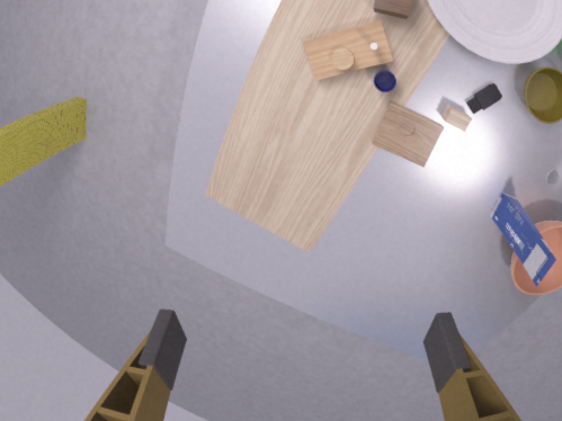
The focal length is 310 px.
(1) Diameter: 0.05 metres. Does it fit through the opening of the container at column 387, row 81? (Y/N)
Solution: N
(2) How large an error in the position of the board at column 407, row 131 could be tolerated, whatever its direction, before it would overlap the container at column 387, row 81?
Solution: approx. 0.02 metres
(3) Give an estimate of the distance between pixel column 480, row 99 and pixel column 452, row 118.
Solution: approx. 0.06 metres
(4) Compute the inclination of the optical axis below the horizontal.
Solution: approx. 55 degrees
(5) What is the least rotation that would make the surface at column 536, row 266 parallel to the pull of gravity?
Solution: approx. 10 degrees
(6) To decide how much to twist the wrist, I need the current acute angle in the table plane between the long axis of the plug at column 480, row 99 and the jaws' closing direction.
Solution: approx. 43 degrees
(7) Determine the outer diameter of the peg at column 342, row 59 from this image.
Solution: approx. 0.03 metres
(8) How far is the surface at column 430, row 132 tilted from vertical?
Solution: approx. 90 degrees
